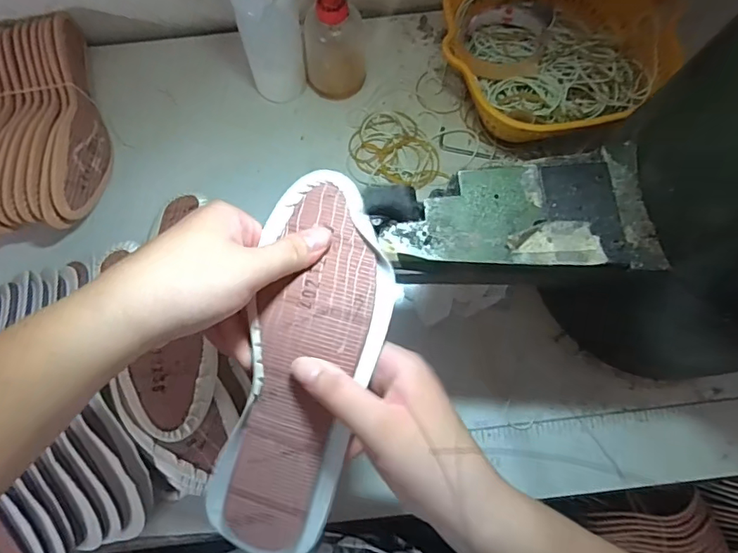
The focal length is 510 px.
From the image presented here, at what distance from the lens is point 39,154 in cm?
45.3

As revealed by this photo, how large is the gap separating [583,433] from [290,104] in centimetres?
43.7

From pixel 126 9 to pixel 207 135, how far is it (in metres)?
0.155

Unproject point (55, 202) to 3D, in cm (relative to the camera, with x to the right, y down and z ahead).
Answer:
(-28.6, -6.8, 45.7)

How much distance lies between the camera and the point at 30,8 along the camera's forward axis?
511 mm

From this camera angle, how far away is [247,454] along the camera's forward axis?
1.059ft

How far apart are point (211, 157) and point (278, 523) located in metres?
0.384

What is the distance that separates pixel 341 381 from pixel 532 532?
0.406 ft

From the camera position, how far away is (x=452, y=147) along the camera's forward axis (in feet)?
1.762

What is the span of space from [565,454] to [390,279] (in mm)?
273

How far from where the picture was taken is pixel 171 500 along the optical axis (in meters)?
0.455

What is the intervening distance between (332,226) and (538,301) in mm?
265

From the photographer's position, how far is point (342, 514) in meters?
0.431

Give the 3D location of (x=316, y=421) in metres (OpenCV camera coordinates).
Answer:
(-0.032, 0.087, 0.314)

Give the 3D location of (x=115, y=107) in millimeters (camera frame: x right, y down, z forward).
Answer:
(-282, -189, 555)

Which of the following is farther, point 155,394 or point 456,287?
point 456,287

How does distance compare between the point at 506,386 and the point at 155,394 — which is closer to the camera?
the point at 155,394

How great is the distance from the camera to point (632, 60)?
50.9 cm

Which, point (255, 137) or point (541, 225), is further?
point (255, 137)

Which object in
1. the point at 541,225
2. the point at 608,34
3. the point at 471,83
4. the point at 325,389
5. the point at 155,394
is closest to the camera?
the point at 325,389

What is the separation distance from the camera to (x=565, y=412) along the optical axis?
1.572 ft

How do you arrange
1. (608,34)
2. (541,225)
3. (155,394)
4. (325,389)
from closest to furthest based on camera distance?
(325,389) → (541,225) → (155,394) → (608,34)

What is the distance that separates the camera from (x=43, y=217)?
0.461 m
